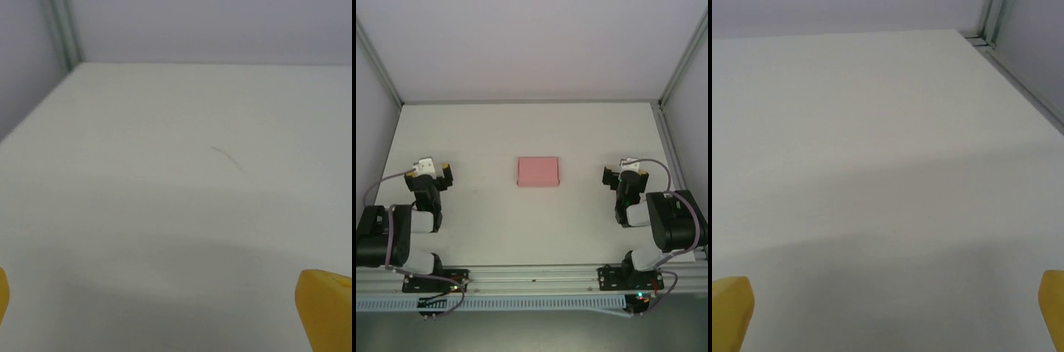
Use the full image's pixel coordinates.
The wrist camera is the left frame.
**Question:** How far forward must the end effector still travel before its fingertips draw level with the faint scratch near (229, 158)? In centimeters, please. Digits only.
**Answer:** 17.1

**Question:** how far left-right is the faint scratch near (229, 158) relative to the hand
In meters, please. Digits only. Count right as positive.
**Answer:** 0.070

